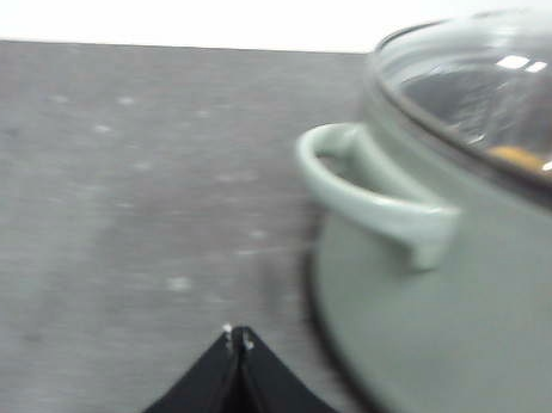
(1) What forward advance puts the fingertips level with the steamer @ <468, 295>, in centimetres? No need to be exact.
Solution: About 5 cm.
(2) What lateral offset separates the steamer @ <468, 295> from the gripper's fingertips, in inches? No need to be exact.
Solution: Right 3 in.
